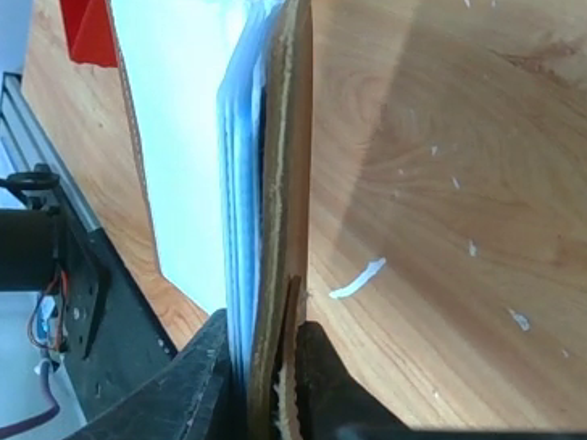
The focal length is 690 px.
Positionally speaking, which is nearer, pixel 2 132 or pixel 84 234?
pixel 84 234

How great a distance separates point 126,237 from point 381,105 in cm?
24.9

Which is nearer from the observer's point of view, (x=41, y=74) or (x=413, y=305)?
(x=413, y=305)

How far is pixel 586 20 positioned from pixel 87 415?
41.5cm

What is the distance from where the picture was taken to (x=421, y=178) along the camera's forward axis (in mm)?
222

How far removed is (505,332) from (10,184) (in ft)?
1.55

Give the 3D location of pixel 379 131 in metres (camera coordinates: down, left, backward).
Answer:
(-0.030, -0.030, -0.241)

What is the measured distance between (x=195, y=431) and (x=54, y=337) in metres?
0.48

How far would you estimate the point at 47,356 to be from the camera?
55.8 centimetres

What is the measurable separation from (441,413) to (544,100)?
9.7 centimetres

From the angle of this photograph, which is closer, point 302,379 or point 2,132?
point 302,379

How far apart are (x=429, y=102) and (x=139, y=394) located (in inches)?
6.03

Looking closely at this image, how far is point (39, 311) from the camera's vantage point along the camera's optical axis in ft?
1.81

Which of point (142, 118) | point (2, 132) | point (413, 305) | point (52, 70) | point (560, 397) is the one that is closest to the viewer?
point (560, 397)

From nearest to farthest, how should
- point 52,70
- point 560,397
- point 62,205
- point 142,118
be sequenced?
point 560,397 < point 142,118 < point 62,205 < point 52,70

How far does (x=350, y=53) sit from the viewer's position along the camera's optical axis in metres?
0.26

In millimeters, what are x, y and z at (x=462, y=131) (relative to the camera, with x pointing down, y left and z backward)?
(-27, -51, -209)

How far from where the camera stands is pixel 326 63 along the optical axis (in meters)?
0.27

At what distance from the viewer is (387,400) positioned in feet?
0.76

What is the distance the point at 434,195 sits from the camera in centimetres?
21.7

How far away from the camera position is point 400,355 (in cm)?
22.7

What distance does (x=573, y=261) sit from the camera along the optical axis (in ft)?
0.58

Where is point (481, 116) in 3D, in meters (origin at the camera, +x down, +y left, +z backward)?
(-0.030, -0.055, -0.203)
